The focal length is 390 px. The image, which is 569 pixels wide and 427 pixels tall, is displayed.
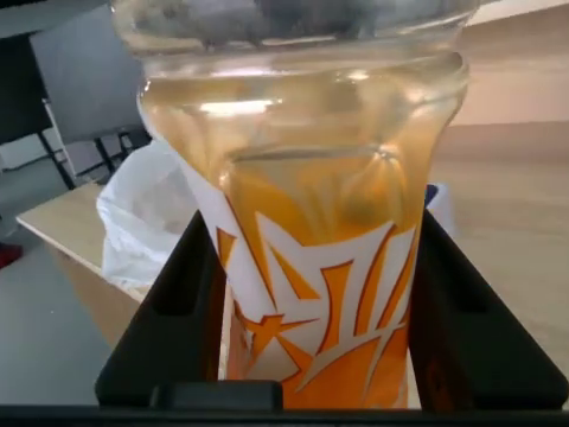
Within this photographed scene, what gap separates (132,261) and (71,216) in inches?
19.84

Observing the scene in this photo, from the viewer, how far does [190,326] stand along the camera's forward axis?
77mm

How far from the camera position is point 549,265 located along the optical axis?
0.306 metres

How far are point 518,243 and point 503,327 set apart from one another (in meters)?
0.309

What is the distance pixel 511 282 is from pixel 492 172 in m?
0.204

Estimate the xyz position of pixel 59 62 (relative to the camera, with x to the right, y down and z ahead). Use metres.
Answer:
(-0.613, -0.413, 1.038)

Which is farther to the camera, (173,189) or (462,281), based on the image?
(173,189)

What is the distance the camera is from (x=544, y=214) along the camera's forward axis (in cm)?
36.4

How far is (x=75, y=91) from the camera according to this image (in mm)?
1047

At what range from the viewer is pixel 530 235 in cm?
34.3

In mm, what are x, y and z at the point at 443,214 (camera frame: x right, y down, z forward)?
(132, 1, 321)

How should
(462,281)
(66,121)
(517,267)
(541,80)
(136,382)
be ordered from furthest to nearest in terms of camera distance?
1. (66,121)
2. (541,80)
3. (517,267)
4. (462,281)
5. (136,382)

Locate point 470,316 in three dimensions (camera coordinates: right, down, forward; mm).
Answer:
(38, 21, 79)

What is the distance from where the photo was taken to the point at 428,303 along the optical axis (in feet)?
0.284

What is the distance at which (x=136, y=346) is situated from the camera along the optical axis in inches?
2.83

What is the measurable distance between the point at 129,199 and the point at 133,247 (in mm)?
93

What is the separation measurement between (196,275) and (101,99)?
1.064 metres

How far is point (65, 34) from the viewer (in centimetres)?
98.3

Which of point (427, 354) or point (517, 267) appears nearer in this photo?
point (427, 354)

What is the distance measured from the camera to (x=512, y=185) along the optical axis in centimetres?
42.3

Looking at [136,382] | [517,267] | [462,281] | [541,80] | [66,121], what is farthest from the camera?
[66,121]

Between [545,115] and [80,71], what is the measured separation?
1047 millimetres

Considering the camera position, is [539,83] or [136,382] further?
[539,83]
